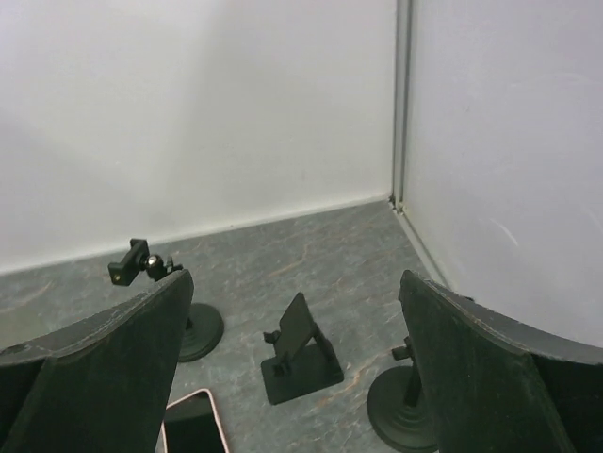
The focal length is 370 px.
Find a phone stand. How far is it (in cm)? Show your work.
Pixel: (304, 368)
Edge pixels: (280, 320), (308, 393)
Apparent size = √((308 - 280)² + (393 - 320)²) = 78 px
Actual size ≈ 11.6 cm
Distance from the camera = focal length × actual size / apparent size = 370 × 11.6 / 78 = 55.0 cm
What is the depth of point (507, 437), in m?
0.075
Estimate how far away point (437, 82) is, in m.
0.599
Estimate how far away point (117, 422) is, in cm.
8.8
